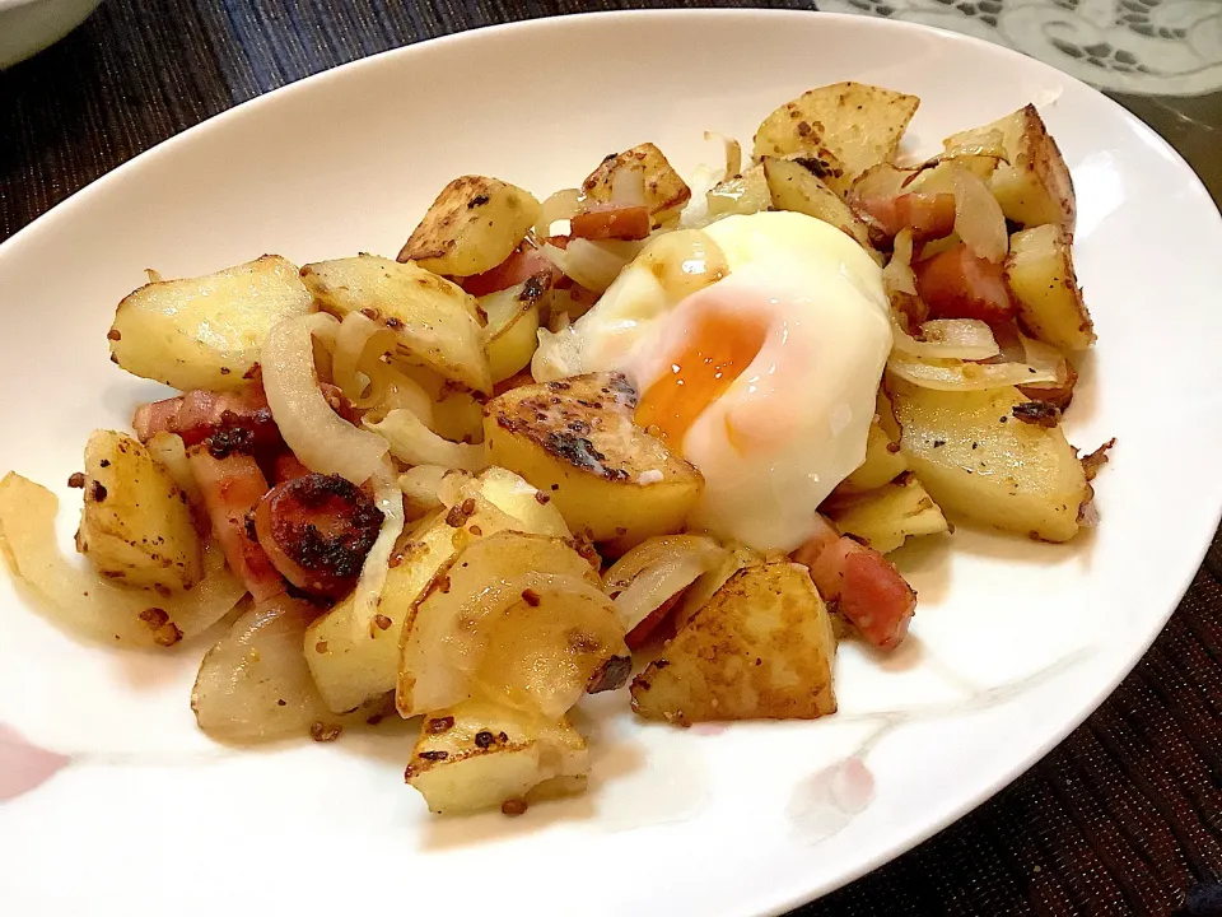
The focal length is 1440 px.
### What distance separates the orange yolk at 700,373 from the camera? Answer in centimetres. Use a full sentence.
The distance between the lens and the orange yolk at 700,373 is 27.7 centimetres.

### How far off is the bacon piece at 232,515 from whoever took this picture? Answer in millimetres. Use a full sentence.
The bacon piece at 232,515 appears at a camera distance of 261 millimetres.

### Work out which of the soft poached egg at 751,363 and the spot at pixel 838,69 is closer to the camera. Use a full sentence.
Looking at the soft poached egg at 751,363 and the spot at pixel 838,69, the camera sits closer to the soft poached egg at 751,363.

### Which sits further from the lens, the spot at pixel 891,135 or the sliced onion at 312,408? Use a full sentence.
From the camera's viewpoint, the farther of the sliced onion at 312,408 and the spot at pixel 891,135 is the spot at pixel 891,135.

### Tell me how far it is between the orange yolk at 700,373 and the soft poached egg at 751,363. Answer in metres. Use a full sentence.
The direct distance between the orange yolk at 700,373 and the soft poached egg at 751,363 works out to 0.010 metres.

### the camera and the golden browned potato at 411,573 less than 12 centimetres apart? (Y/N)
N

